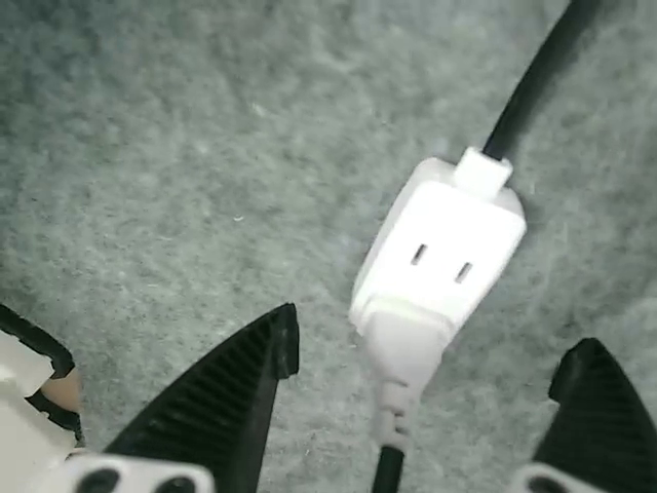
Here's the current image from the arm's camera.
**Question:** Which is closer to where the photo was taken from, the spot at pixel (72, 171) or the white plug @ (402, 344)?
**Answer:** white plug @ (402, 344)

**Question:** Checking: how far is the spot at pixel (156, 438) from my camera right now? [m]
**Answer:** 0.081

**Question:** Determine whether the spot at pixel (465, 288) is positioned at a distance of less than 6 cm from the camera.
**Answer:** No

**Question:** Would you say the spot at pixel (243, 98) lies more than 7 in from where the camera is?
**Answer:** No

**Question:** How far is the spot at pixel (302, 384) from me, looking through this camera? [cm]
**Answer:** 18.0

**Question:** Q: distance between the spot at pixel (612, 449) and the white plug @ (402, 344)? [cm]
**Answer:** 4.8

